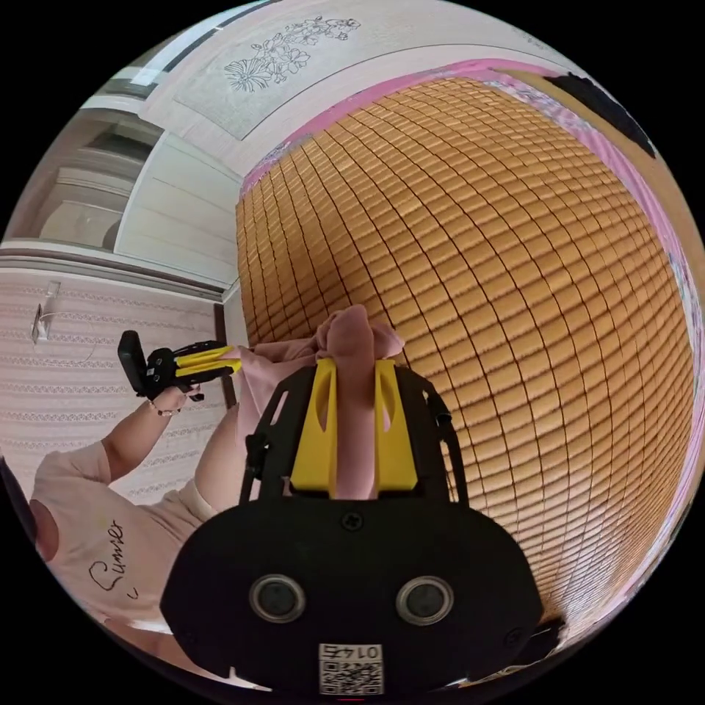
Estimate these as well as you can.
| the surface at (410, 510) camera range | 1.8 inches |
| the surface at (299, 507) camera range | 1.8 inches |
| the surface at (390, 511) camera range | 1.8 inches |
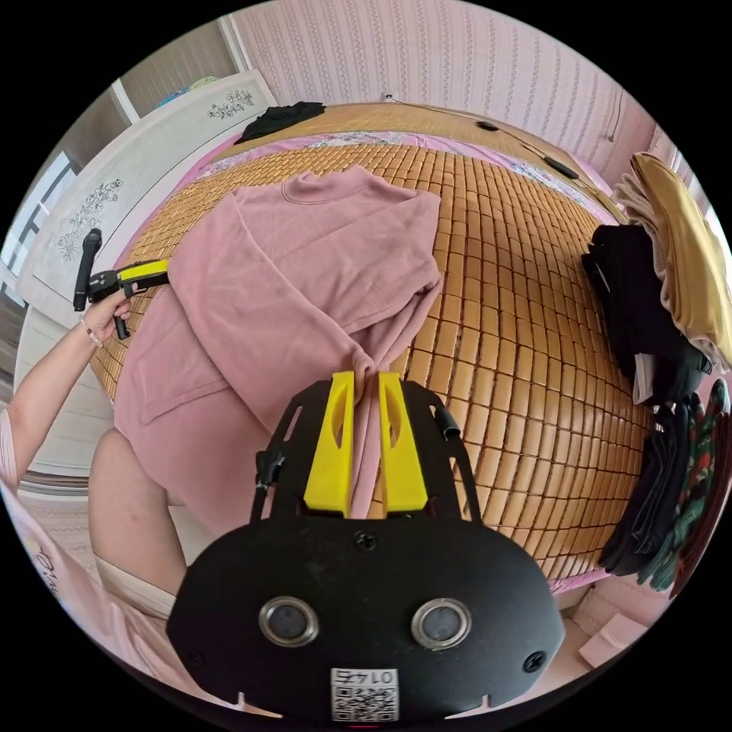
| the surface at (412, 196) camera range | 10.3 inches |
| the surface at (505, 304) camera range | 9.0 inches |
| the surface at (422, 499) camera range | 2.3 inches |
